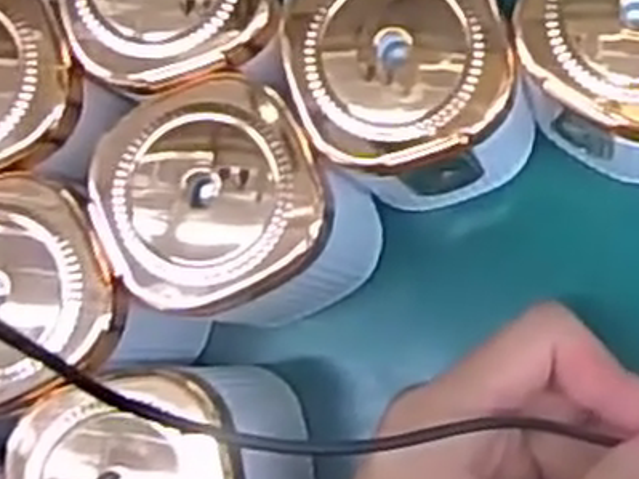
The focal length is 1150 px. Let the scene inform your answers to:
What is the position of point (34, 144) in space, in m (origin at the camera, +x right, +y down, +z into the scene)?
(-0.071, -0.024, 0.303)

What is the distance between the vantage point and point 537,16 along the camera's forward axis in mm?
268

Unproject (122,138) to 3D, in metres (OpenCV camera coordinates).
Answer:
(-0.047, -0.025, 0.292)

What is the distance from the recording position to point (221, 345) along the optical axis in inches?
14.29

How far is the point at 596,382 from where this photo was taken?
0.280 meters

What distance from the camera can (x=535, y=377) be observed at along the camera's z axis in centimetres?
27.8

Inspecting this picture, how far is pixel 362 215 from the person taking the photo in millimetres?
338

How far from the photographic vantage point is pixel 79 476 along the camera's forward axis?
289 millimetres

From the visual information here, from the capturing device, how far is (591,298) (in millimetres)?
349

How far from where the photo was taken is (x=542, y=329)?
27.8cm

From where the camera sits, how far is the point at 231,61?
0.293 meters
